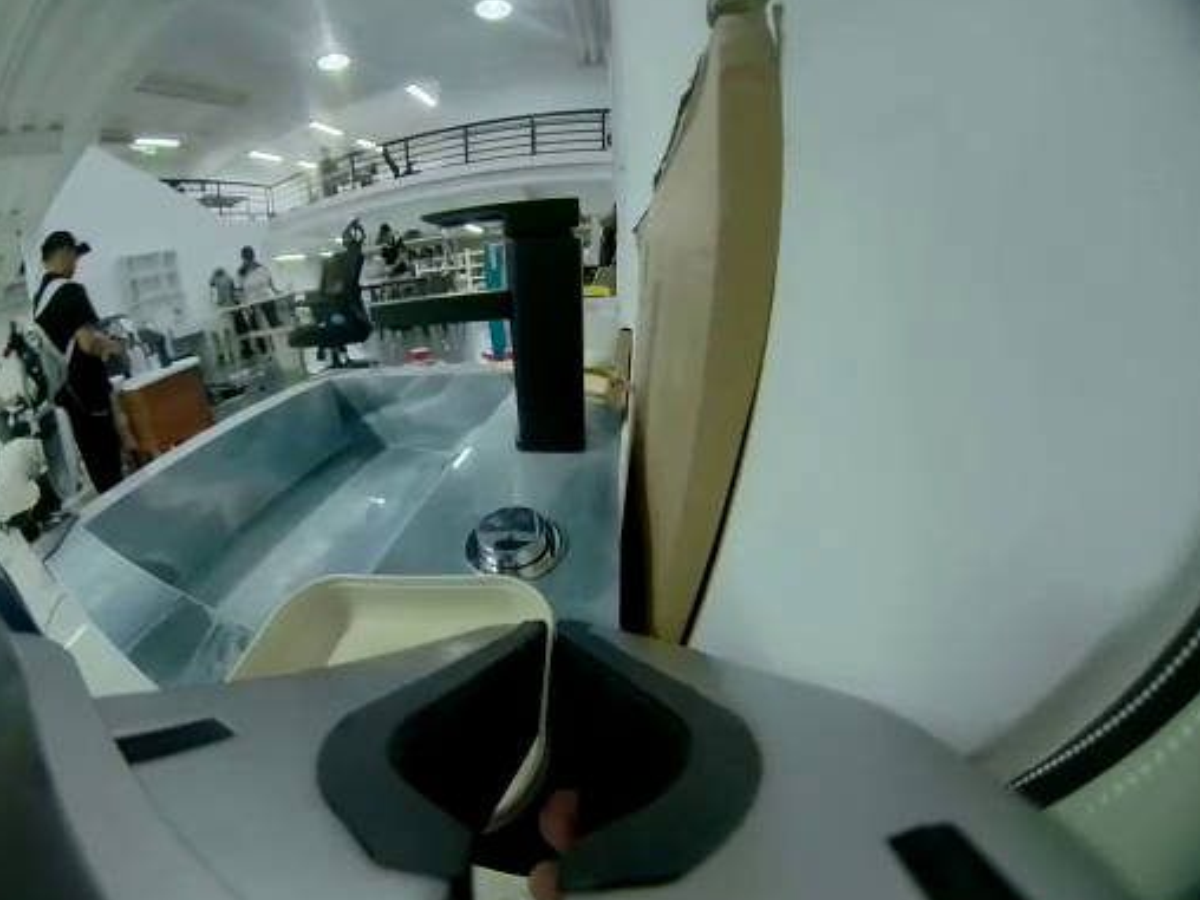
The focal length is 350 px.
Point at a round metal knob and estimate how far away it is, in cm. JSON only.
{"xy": [511, 537], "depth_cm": 17.7}
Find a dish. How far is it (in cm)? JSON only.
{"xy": [390, 624], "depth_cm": 15.5}
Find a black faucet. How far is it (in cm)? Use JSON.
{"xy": [544, 324], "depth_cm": 22.3}
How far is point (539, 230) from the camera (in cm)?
18.8
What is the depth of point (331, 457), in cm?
53.0
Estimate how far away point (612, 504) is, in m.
0.21
